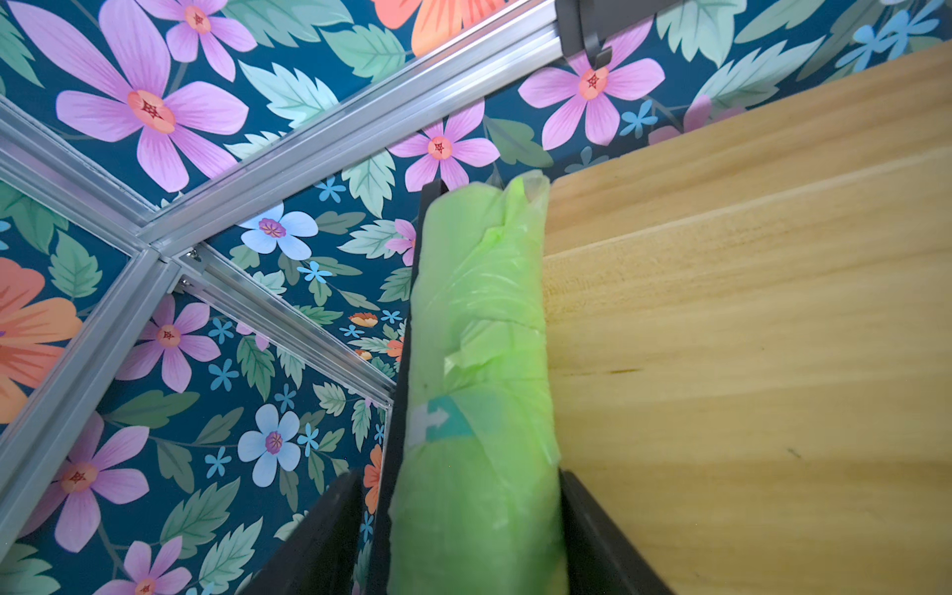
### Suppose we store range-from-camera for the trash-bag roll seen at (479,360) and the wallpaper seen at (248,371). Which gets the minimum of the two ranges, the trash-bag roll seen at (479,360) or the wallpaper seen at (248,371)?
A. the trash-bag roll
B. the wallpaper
A.

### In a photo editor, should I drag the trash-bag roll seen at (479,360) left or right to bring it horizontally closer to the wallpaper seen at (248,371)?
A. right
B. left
B.

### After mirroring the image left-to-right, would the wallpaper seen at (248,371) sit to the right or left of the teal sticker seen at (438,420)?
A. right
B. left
A.

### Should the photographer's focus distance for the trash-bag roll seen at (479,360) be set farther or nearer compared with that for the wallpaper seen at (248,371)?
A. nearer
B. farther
A.

